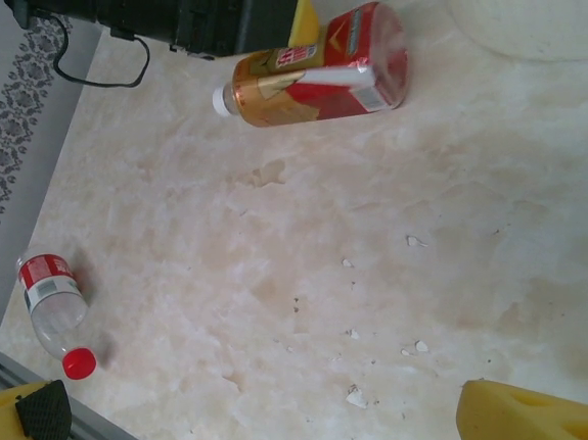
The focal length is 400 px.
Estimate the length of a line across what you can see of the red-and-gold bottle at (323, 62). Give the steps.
Physical span ≈ 14.5 cm
Endpoints: (233, 73), (407, 52)
Apparent span = √((407 - 233)² + (73 - 52)²) = 175 px
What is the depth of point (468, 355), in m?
0.240
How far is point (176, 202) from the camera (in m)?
0.465
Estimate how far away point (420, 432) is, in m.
0.244
